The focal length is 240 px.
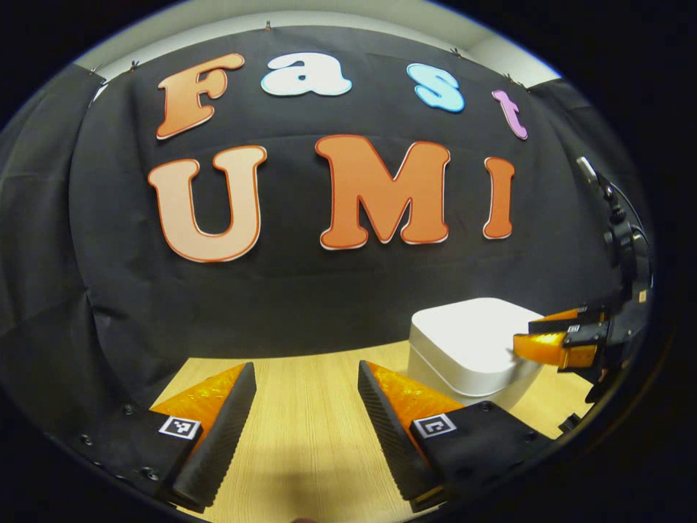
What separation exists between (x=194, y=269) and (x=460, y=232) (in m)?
0.81

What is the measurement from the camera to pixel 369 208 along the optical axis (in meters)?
0.59

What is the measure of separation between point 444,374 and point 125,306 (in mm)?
751

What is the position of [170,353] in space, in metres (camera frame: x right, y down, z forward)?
(-0.576, 0.356, 0.550)

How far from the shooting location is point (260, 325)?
2.127 feet

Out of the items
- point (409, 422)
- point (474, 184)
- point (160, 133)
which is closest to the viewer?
point (409, 422)

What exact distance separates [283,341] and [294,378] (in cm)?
14.3

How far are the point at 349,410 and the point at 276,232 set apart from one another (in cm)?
57.8

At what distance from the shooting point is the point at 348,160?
0.54 metres

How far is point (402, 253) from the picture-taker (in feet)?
2.20

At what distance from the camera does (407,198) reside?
60.8cm

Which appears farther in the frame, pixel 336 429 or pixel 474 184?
pixel 474 184

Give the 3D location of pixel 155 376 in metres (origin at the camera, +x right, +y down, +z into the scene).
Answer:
(-0.606, 0.439, 0.471)

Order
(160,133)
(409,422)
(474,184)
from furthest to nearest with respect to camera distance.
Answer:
1. (474,184)
2. (160,133)
3. (409,422)

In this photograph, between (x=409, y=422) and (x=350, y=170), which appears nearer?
(x=409, y=422)

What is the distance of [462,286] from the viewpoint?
76.1cm

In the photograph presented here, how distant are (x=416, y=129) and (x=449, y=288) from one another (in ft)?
1.89

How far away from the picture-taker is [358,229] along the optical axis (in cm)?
61.0

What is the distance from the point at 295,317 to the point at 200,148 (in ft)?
1.99

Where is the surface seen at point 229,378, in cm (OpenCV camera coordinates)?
(-6.3, 7.5, 10.3)

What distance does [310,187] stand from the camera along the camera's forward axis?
542mm

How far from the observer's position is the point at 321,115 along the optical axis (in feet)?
1.59
